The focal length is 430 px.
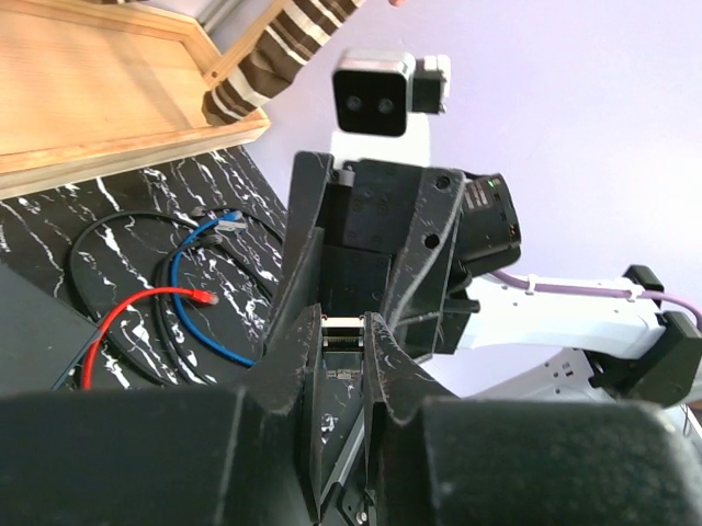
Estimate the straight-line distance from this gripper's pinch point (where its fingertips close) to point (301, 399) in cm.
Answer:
7.5

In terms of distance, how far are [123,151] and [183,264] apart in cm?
14.5

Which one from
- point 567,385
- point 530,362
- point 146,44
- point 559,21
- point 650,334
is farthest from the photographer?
point 530,362

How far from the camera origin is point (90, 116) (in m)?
0.515

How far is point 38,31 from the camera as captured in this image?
0.517 metres

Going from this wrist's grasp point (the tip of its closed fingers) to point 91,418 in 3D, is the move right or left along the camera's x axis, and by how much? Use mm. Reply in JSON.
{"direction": "left", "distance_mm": 18}

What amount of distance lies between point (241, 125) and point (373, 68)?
1.837 feet

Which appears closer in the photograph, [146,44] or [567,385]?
[567,385]

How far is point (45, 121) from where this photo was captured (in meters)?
0.459

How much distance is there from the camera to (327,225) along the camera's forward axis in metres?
0.239

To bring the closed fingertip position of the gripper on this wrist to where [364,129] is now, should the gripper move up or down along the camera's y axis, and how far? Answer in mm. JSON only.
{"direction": "up", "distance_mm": 100}

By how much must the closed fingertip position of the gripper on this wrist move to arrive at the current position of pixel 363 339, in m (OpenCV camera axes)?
(0.005, 0.001, -0.027)

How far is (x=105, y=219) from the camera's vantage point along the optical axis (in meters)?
0.464

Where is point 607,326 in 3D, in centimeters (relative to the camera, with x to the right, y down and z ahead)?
(22.0, 5.1, 36.7)

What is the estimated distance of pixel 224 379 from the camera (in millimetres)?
491

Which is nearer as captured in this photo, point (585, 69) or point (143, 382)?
point (143, 382)

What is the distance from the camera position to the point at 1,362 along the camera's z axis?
28.8 cm

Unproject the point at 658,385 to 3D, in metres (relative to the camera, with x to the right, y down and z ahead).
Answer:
(0.281, 0.109, 0.389)

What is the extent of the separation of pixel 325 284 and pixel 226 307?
1.134 ft

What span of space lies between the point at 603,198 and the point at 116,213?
69.8 centimetres

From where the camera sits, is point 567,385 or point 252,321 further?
point 252,321

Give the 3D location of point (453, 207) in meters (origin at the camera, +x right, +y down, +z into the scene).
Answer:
(0.050, -0.029, 0.212)

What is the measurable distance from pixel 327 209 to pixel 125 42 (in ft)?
2.035

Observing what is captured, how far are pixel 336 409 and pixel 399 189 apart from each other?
1.558ft

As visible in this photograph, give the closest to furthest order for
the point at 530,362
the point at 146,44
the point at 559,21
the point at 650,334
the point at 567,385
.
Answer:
the point at 650,334
the point at 567,385
the point at 559,21
the point at 146,44
the point at 530,362

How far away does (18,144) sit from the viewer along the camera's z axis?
41.9cm

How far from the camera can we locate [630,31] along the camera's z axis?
608 millimetres
